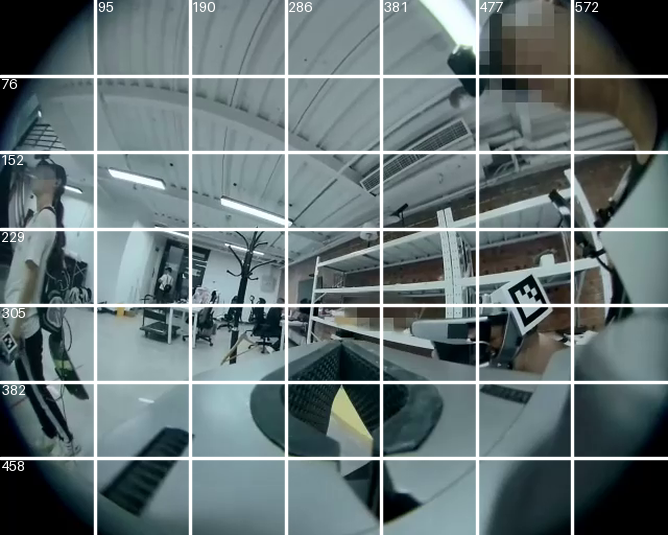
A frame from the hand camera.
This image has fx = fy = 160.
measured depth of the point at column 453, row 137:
95 centimeters
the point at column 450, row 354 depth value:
19 centimeters
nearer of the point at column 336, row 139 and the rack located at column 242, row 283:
the rack located at column 242, row 283
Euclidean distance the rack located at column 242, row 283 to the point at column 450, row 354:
118 centimeters
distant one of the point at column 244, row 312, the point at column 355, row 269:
the point at column 244, row 312
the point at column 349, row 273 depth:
289 centimeters
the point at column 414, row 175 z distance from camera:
146 centimeters
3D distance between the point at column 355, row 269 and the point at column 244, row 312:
507 centimeters
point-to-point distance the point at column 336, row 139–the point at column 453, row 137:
116 centimeters
